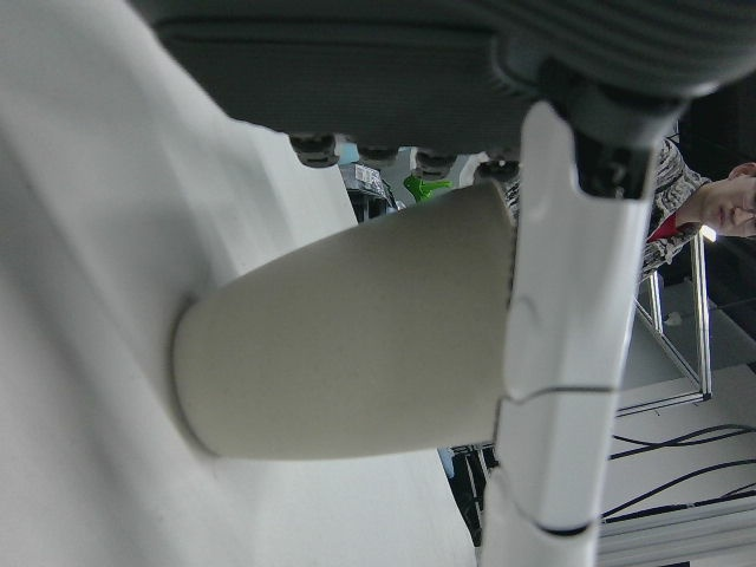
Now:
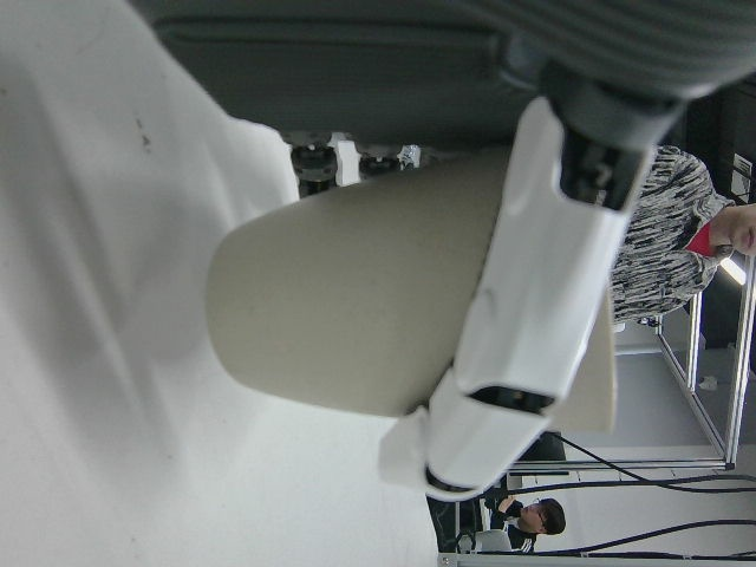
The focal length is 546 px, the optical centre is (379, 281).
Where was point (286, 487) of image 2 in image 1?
[374, 547]
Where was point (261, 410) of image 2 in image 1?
[348, 493]
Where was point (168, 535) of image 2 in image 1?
out of view
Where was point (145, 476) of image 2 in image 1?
out of view
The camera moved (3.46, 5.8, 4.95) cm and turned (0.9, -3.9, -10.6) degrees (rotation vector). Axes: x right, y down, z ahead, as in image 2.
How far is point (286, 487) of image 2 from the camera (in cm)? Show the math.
Match in image 1: (374, 547)
Lens distortion: small
Corrected for the turn = (374, 547) rotated by (-0.9, 3.9, 10.6) degrees = (361, 555)
Disparity in x = 361 − 286 = 75 px
Pixels from centre = 361 − 379 = -18 px
Depth = (focal length × move right − pixels from centre × move ahead) / disparity = (546 × 3.46 − (-18) × 4.95) / 75 = (1889.16 − (-89.1)) / 75 = 1978.26 / 75 = 26.4 cm
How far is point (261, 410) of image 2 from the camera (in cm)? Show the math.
Match in image 1: (348, 493)
Lens distortion: small
Corrected for the turn = (348, 493) rotated by (-0.9, 3.9, 10.6) degrees = (346, 496)
Disparity in y = 496 − 410 = 86 px
Pixels from centre = 496 − 281 = 215 px
Depth = (focal length × move down − pixels from centre × move ahead) / disparity = (546 × 5.8 − 215 × 4.95) / 86 = (3166.8 − 1064.25) / 86 = 2102.55 / 86 = 24.4 cm
